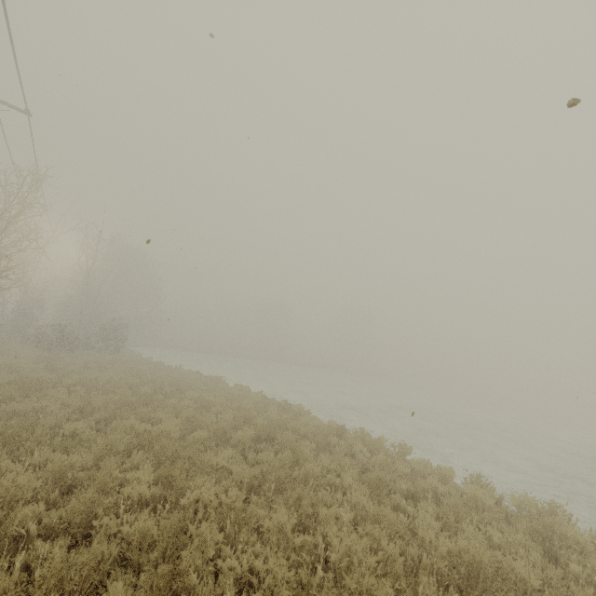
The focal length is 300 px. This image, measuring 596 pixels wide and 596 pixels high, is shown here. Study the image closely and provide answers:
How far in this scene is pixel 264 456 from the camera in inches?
287

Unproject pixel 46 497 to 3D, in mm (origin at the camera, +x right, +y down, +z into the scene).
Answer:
(-3896, 3090, 4609)

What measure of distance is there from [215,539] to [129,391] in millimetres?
10448

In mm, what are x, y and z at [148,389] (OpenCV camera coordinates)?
(-6317, 3877, 12594)

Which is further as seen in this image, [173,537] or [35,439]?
[35,439]

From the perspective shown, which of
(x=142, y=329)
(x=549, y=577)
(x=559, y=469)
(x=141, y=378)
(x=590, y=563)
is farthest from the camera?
(x=142, y=329)

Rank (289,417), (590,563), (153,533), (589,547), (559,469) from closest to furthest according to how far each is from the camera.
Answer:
(153,533)
(590,563)
(589,547)
(289,417)
(559,469)

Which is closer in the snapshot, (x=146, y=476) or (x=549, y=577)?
(x=549, y=577)

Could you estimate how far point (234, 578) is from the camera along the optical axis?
365cm

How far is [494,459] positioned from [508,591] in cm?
950

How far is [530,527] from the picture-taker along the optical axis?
5336mm

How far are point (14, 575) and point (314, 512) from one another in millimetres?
4008

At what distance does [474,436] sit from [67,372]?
2042 cm

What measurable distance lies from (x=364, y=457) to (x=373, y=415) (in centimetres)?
1003

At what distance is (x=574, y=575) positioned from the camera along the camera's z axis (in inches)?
183

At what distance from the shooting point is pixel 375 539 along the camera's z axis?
192 inches

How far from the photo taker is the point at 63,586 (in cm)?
306

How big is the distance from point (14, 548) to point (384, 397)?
27893 mm

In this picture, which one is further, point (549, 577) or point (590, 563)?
point (590, 563)

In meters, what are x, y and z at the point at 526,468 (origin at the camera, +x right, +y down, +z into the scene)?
(8.61, 6.44, 11.23)

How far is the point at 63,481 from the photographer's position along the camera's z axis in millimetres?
5133

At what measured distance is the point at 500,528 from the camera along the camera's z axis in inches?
227
